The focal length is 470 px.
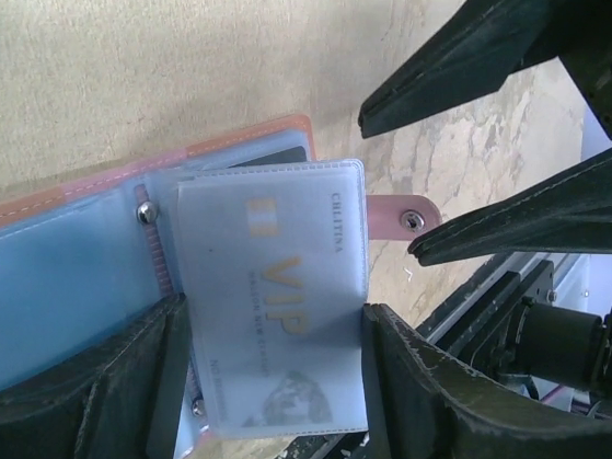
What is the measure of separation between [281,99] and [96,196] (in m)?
0.083

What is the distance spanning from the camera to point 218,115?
162 mm

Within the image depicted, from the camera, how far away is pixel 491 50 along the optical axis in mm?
140

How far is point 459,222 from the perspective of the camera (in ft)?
0.435

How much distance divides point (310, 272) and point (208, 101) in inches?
2.66

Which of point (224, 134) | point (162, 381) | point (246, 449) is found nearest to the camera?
point (162, 381)

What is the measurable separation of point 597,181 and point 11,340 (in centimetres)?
14.7

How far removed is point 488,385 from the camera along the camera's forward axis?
0.084 metres

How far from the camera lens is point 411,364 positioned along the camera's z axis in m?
0.091

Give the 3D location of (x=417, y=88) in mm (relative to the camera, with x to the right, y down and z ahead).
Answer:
(34, -43, 143)

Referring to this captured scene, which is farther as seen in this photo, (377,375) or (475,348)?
(475,348)

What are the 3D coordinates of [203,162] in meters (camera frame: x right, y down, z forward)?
(-0.035, -0.022, 0.159)

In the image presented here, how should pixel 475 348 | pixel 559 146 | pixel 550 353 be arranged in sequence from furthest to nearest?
pixel 559 146 > pixel 550 353 > pixel 475 348

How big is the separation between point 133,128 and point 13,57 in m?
0.035

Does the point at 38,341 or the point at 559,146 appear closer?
the point at 38,341

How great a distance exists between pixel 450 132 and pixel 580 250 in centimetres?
16.3

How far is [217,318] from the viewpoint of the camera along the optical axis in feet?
0.475

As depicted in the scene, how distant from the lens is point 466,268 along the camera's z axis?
1.132 ft

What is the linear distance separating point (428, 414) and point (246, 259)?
7.7 cm

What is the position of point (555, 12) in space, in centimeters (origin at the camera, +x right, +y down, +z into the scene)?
(7.2, -6.3, 13.7)

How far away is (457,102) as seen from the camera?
0.530ft

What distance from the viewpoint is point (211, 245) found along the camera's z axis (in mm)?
137
